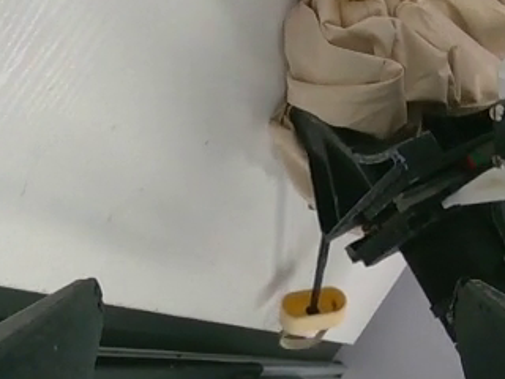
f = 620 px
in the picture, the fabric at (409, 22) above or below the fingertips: above
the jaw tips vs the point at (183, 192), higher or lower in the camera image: lower
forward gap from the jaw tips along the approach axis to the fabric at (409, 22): 0.18 m
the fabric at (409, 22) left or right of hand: right
